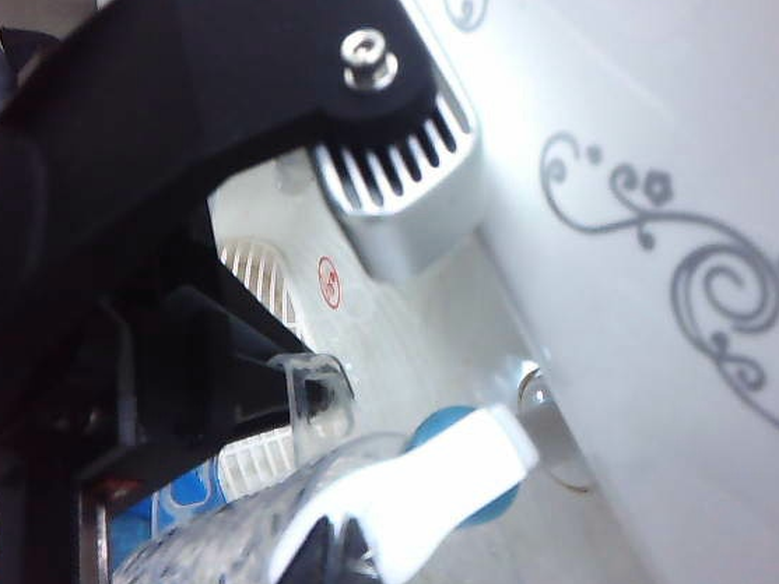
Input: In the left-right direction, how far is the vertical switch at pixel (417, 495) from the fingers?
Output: right: 0.5 in
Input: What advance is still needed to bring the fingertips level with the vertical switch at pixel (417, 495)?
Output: 0.4 in
